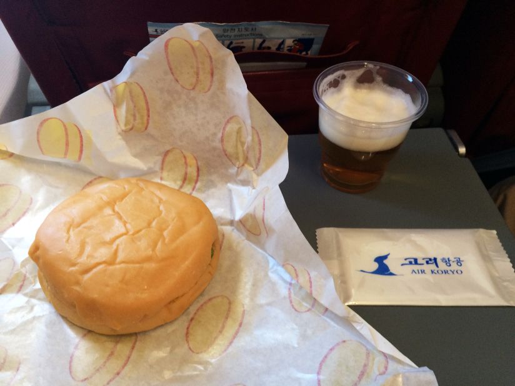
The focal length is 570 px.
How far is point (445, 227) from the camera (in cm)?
37.9
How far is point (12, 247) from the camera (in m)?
0.356
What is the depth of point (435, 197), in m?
0.399
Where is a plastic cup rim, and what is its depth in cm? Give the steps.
Pixel: (370, 123)
Opposite edges: (313, 88), (427, 103)
Apparent size = sqrt((427 - 313)^2 + (103 - 88)^2) = 115 px
Real size ≈ 7.1 cm
Distance from the camera = focal length * real size / apparent size = 570 * 7.1 / 115 = 35.2 cm
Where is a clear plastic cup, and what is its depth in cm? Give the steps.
Pixel: (364, 120)
Opposite edges: (340, 190), (383, 64)
Apparent size = sqrt((383 - 340)^2 + (190 - 64)^2) = 133 px
Real size ≈ 8.8 cm
Distance from the camera = focal length * real size / apparent size = 570 * 8.8 / 133 = 37.7 cm
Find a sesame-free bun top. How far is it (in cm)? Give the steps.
Pixel: (126, 255)
Opposite edges: (38, 272), (218, 240)
Apparent size = sqrt((218 - 38)^2 + (272 - 240)^2) = 183 px
Real size ≈ 10.6 cm
Distance from the camera = focal length * real size / apparent size = 570 * 10.6 / 183 = 33.0 cm
